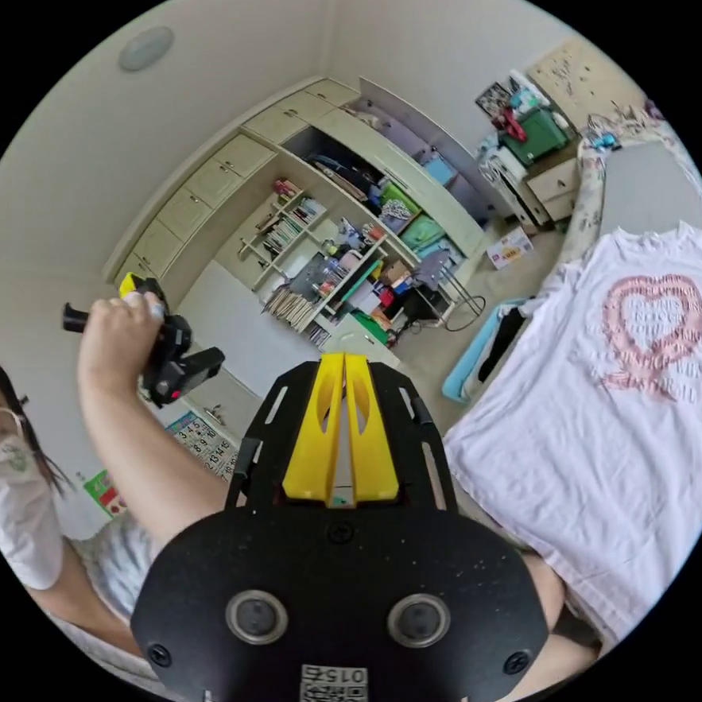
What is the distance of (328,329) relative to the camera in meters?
1.973

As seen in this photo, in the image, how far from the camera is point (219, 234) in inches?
76.33

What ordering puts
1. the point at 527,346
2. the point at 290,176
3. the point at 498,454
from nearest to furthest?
the point at 498,454, the point at 527,346, the point at 290,176

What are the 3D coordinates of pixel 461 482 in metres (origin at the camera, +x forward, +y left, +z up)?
(0.320, -0.194, -0.224)

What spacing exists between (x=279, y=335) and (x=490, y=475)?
235.8 centimetres

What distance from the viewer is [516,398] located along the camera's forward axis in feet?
1.056

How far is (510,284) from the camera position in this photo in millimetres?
1373

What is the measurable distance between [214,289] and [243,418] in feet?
4.880

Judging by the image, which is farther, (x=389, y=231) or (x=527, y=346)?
(x=389, y=231)

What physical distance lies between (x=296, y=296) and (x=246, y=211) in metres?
1.241

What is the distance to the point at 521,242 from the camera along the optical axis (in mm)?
1341

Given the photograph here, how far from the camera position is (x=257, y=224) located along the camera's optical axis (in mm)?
2151

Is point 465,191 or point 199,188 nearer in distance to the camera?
point 199,188

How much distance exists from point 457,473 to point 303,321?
1.804 m

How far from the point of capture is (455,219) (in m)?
1.888

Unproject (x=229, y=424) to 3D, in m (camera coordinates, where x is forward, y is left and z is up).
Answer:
(1.477, 0.914, -0.542)

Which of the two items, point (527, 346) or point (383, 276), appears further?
point (383, 276)

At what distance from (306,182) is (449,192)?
144.8 cm

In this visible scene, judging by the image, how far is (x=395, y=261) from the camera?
6.775ft

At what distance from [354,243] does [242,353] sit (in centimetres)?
168.4

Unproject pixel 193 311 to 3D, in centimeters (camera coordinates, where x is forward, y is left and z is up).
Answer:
(217.4, 179.9, 47.4)

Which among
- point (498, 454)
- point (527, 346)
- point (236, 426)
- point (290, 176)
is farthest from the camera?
point (290, 176)

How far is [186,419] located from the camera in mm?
1278
